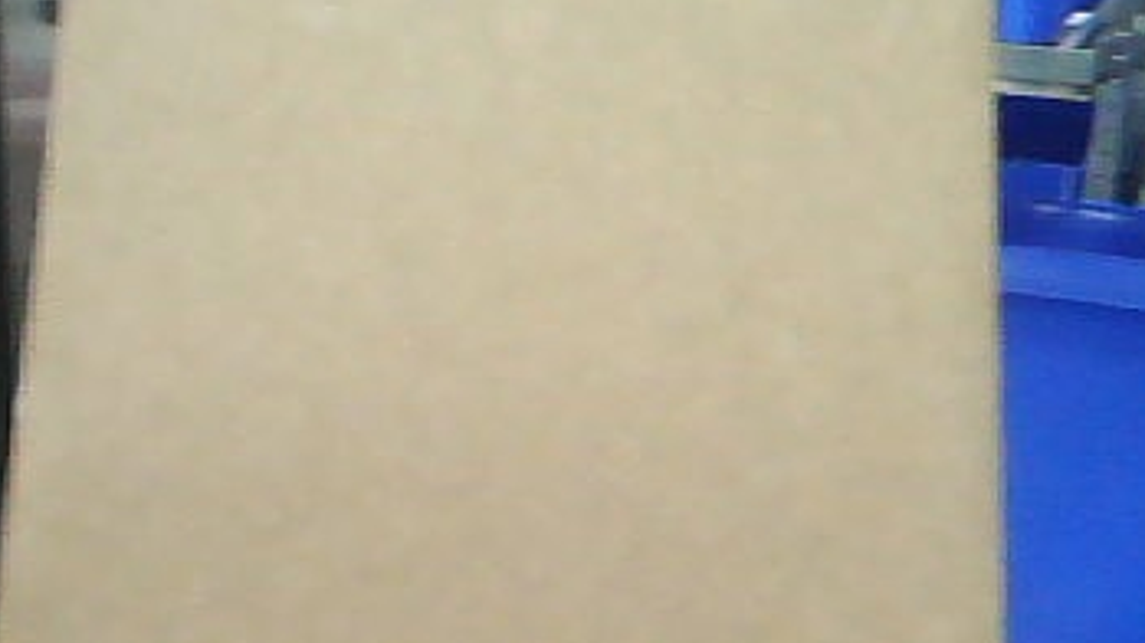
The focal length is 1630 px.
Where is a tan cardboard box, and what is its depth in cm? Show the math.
Pixel: (506, 408)
Edges: (21, 403), (999, 403)
Apparent size = 999 - 21 = 978 px
True size: about 4.7 cm
Depth = focal length * true size / apparent size = 1630 * 4.7 / 978 = 7.8 cm
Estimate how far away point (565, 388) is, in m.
0.078
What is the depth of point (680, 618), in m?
0.077
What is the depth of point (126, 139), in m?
0.081
